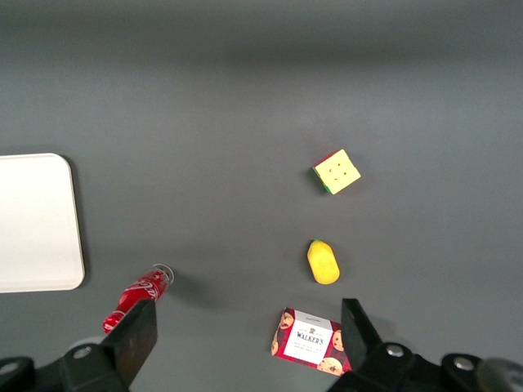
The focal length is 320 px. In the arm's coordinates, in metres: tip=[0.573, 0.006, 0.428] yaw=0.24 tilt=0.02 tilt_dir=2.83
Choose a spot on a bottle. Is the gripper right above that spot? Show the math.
Bottle: at (149, 287)
Where the gripper would land: (266, 198)
Offset right in the image ~ -0.192 m
Offset up in the image ~ -0.135 m
Image right, in the arm's axes = (cos(yaw), sin(yaw)) = (cos(0.24), sin(0.24)) = (0.971, 0.238)
Image up, in the arm's axes = (-sin(yaw), cos(yaw)) = (-0.238, 0.971)
Move = offset right * image right + offset up * image up = -0.192 * (0.971, 0.238) + (-0.135) * (-0.238, 0.971) = (-0.154, -0.177) m
New position = tip + move = (0.573, 0.006) + (-0.154, -0.177) = (0.419, -0.171) m
Length of the move = sqrt((-0.154)**2 + (-0.177)**2) = 0.235 m
Lined up (within 0.02 m)? 0.235 >= 0.02, so no
